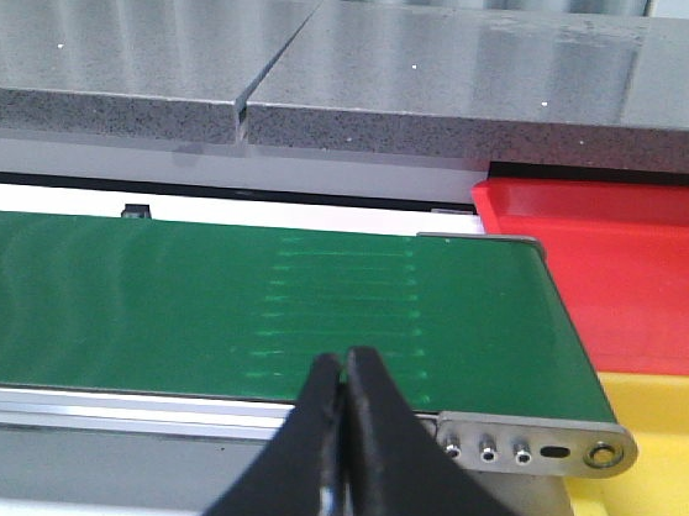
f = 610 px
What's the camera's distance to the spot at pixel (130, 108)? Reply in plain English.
Measured from the camera, the spot at pixel (130, 108) is 51.6 centimeters away.
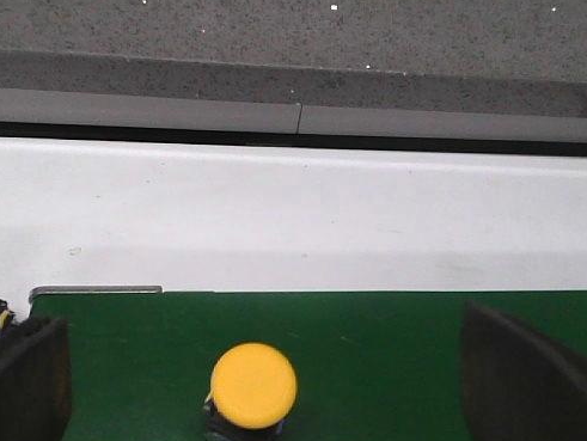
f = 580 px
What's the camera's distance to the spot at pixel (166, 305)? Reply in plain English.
Measured from the camera, the spot at pixel (166, 305) is 35.8 centimeters away.
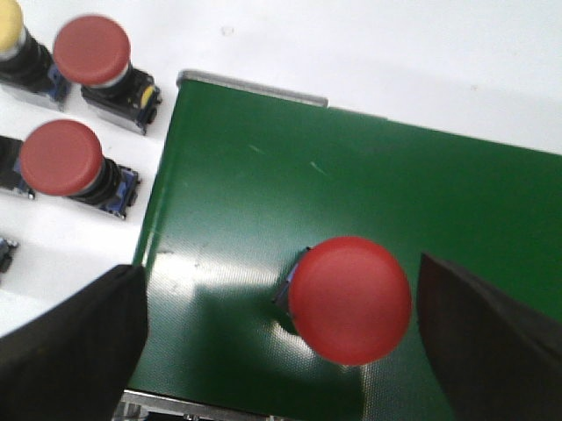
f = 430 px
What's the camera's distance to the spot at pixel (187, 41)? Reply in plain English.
Measured from the camera, the spot at pixel (187, 41) is 30.6 centimeters away.
